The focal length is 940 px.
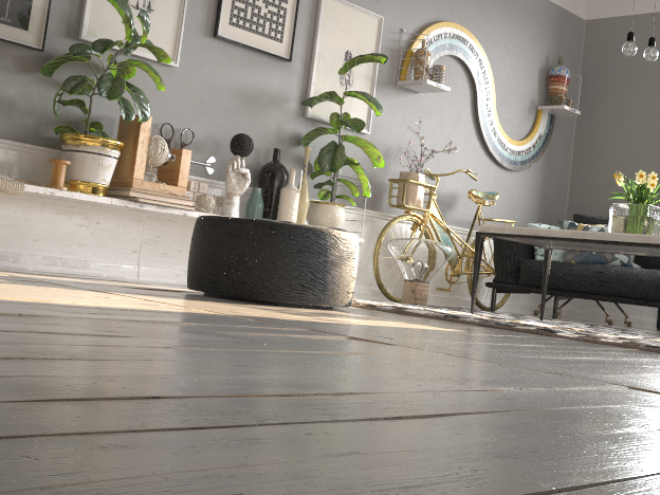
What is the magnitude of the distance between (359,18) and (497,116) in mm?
1651

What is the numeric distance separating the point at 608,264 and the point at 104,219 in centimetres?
329

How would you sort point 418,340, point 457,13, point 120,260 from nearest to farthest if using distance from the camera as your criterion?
point 418,340
point 120,260
point 457,13

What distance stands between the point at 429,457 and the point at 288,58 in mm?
4961

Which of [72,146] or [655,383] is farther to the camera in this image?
[72,146]

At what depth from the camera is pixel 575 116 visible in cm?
803

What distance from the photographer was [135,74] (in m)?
4.95

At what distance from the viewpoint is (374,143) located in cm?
626

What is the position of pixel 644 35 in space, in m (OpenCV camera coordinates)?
(2.64, -1.78, 7.63)

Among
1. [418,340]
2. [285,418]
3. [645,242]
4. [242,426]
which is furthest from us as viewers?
[645,242]

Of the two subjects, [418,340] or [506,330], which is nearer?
[418,340]

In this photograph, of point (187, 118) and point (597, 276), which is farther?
point (597, 276)

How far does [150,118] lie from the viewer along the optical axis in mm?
4725

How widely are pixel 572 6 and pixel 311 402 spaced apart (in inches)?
291

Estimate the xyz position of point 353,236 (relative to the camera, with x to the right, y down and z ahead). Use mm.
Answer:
(103, -49, 4018)

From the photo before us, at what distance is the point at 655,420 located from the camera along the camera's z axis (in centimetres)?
138

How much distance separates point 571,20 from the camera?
7.90 meters

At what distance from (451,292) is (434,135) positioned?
3.86 feet

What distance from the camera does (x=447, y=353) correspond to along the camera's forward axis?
2.24 m

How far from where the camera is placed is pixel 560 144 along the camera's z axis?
7.89m

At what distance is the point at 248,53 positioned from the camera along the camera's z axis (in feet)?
17.9

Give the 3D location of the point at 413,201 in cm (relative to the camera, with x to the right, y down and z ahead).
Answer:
(55, -31, 620)

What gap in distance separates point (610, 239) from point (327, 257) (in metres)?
1.50
